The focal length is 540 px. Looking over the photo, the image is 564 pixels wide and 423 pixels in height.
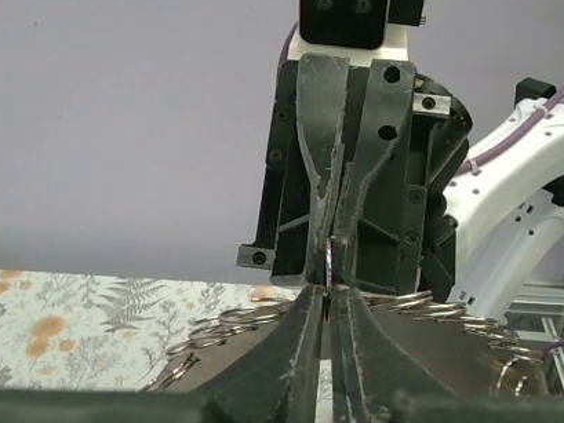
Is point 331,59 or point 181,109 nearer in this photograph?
point 331,59

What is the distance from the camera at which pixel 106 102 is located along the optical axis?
781mm

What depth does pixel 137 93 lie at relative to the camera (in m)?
0.765

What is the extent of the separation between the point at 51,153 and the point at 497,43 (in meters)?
0.651

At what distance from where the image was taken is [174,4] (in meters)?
0.693

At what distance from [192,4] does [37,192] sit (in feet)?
1.330

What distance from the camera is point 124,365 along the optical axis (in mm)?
722

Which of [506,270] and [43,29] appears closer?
[506,270]

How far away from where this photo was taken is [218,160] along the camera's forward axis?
0.799 metres

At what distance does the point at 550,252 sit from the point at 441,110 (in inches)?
25.34

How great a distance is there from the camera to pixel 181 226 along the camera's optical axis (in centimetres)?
87.2

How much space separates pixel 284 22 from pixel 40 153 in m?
0.428

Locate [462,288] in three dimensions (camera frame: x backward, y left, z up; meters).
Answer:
(-0.506, -0.176, -0.075)

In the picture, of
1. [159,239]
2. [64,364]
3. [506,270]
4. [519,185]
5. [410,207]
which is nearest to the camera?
[410,207]

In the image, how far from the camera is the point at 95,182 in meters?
0.857

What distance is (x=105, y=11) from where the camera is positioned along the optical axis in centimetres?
71.3

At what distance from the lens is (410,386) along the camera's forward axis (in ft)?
0.255

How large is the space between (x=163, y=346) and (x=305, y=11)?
1.955 feet

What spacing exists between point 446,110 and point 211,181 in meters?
0.610

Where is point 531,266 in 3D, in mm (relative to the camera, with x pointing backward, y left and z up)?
(-490, -239, -53)

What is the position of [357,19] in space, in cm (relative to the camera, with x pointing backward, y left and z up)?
(-24.7, -3.5, 8.8)

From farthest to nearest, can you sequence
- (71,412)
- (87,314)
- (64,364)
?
(87,314)
(64,364)
(71,412)
